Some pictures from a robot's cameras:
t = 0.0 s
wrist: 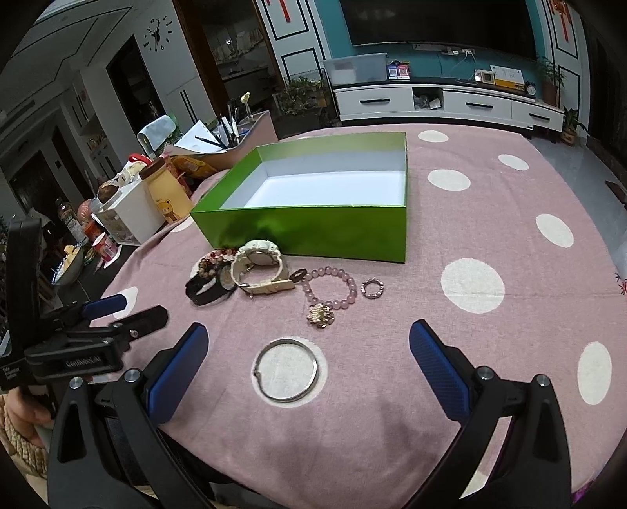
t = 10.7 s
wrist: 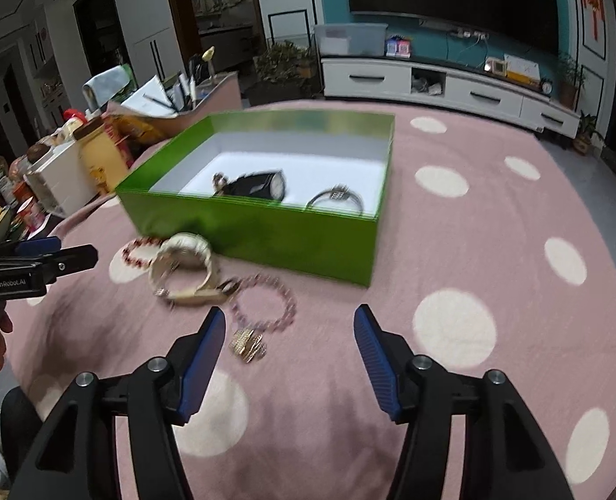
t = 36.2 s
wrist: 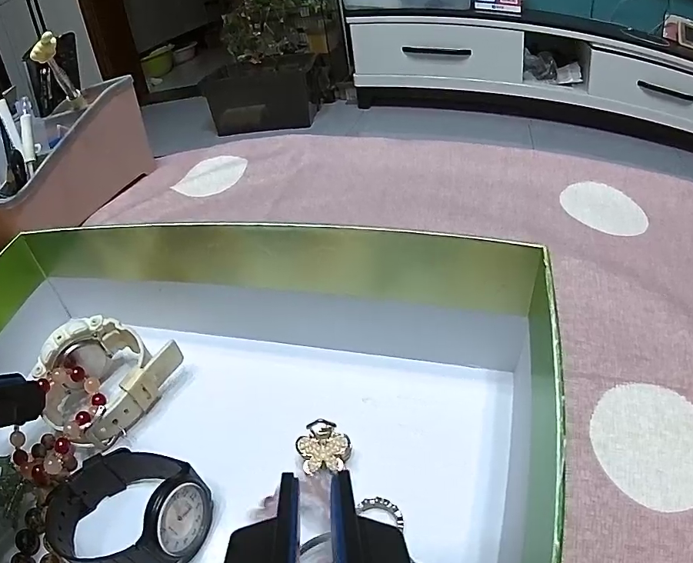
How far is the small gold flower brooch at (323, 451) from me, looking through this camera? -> 17.4 cm
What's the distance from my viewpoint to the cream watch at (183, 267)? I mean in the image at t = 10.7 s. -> 24.7 cm
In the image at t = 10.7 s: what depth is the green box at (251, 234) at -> 21.1 cm
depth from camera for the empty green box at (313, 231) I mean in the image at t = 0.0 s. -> 25.2 cm
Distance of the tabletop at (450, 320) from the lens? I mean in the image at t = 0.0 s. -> 18.5 cm
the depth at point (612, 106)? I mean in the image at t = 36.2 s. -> 141.8 cm
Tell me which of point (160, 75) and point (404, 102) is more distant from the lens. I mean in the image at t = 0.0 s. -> point (160, 75)
